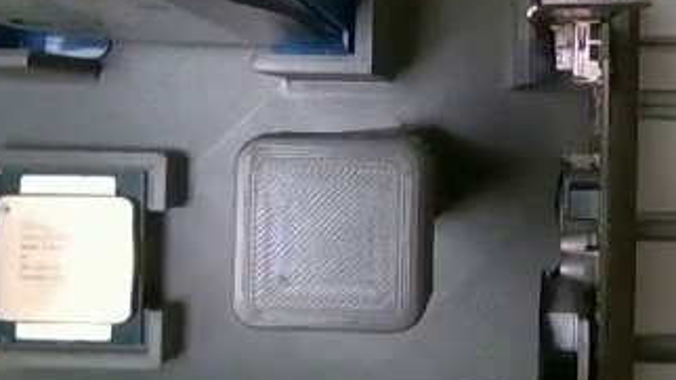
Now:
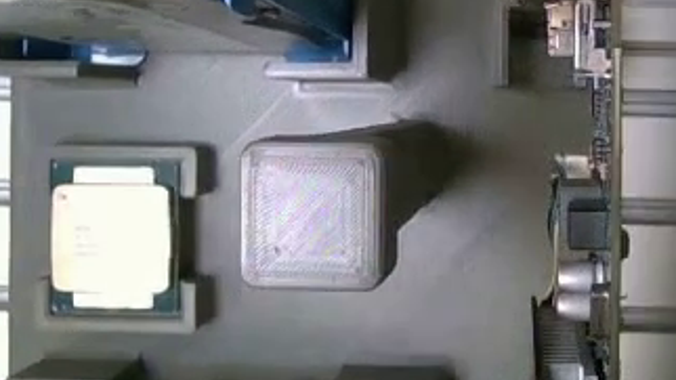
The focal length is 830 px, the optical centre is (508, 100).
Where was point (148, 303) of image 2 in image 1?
[105, 334]
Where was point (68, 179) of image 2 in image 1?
[13, 189]
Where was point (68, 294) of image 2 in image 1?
[10, 325]
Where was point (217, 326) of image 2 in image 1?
[186, 361]
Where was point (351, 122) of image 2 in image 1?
[350, 125]
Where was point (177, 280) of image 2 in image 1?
[141, 307]
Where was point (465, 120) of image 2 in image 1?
[477, 126]
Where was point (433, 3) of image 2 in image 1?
out of view
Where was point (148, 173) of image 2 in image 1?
[108, 182]
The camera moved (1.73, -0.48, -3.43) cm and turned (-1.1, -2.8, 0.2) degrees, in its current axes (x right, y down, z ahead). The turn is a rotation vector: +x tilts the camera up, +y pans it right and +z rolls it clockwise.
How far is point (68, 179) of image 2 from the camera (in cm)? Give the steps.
In image 1: (13, 189)
Lens distortion: small
Corrected for the turn = (13, 189) rotated by (1.1, 2.8, -0.2) degrees = (68, 172)
Shift in y = 172 − 179 = -7 px, too small to triangulate
Depth by eye ≈ 28.7 cm
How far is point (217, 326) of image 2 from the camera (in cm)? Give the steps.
In image 1: (186, 361)
Lens distortion: small
Corrected for the turn = (186, 361) rotated by (1.1, 2.8, -0.2) degrees = (234, 340)
Shift in x = 234 − 217 = 17 px
Pixels from centre = 234 − 508 = -274 px
Depth = (focal length × move right − pixels from centre × move ahead) / shift = (830 × 1.73 − (-274) × (-3.43)) / 17 = (1435.9 − 939.82) / 17 = 496.08 / 17 = 29.2 cm
